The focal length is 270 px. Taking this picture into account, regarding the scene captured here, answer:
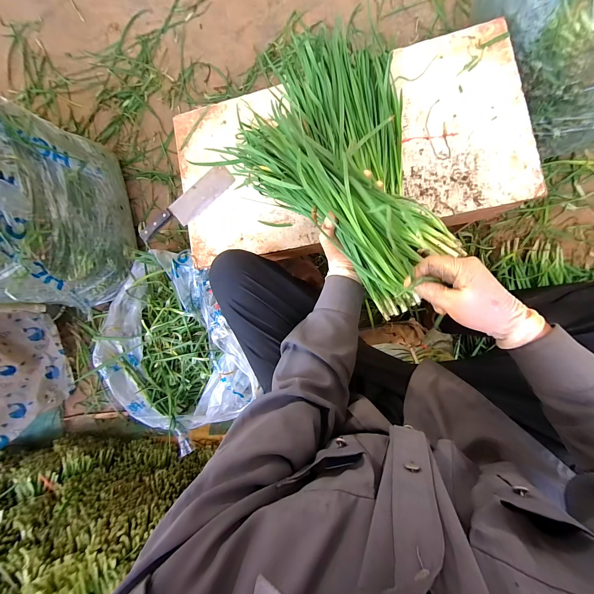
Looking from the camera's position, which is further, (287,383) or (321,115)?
(321,115)

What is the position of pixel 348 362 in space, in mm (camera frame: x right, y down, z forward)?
(86, 108, 443)

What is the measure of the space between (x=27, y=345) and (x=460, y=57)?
4.857ft

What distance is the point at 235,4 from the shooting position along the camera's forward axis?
1.02 meters

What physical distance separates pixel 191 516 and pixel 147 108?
1.33 meters

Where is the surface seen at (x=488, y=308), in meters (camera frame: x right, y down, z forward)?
(0.225, 0.014, 0.314)

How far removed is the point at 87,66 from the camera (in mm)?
1114

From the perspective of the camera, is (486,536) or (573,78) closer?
(486,536)

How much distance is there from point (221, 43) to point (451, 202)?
3.555 ft

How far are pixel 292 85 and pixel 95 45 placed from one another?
43.93 inches

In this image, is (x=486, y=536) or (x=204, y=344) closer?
(x=486, y=536)

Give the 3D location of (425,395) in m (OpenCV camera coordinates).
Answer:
(0.205, 0.157, 0.425)

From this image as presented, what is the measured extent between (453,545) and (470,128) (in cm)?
70.1

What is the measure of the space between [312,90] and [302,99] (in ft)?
0.09

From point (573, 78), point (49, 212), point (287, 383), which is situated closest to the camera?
point (287, 383)

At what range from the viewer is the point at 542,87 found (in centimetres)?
59.9

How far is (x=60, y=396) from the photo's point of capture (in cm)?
100.5

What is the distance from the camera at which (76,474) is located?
0.83 meters

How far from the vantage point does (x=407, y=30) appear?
914 millimetres

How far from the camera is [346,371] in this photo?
17.15 inches

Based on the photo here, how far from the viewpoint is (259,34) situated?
1000 mm

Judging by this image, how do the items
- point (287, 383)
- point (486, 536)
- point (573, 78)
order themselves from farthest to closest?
point (573, 78)
point (287, 383)
point (486, 536)

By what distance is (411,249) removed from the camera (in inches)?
16.27
